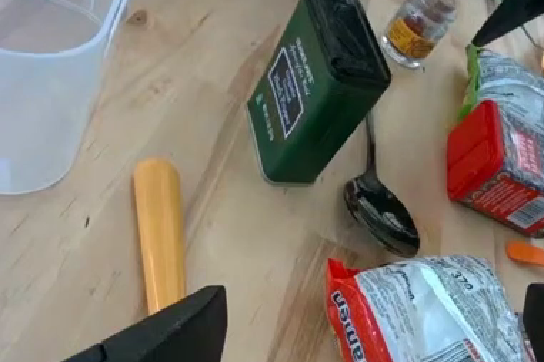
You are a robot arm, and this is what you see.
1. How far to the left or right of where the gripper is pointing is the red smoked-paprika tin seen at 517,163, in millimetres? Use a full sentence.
With respect to the gripper tips, the lateral displacement of the red smoked-paprika tin seen at 517,163 is 105mm right.
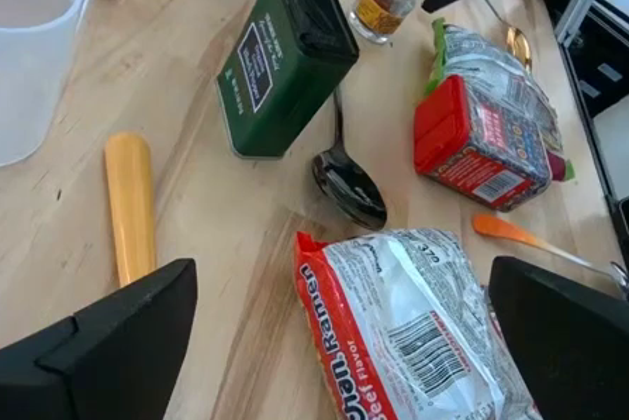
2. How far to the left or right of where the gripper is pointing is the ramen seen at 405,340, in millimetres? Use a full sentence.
With respect to the gripper tips, the lateral displacement of the ramen seen at 405,340 is 32mm right.
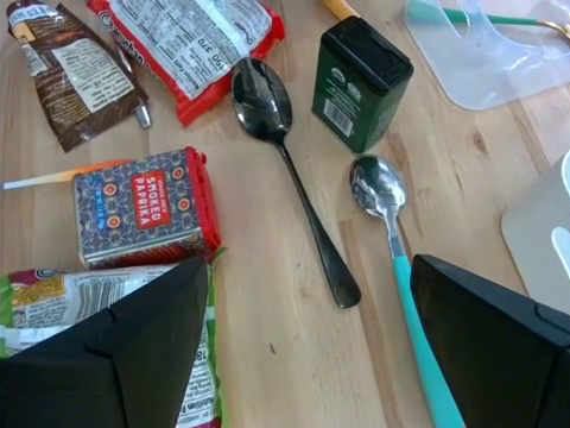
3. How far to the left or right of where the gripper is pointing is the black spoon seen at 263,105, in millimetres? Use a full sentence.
With respect to the gripper tips, the lateral displacement of the black spoon seen at 263,105 is 26mm left.
